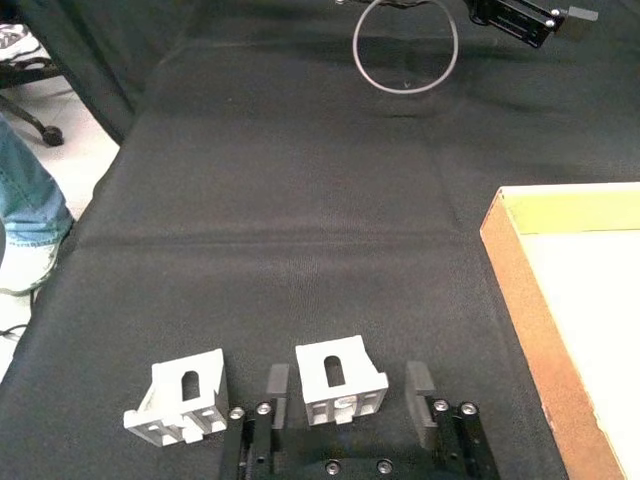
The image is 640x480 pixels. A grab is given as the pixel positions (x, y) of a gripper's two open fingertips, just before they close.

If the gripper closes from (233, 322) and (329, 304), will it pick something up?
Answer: No

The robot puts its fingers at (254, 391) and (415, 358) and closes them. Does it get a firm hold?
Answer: Yes

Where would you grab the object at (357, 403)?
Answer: [[278, 385], [393, 365]]

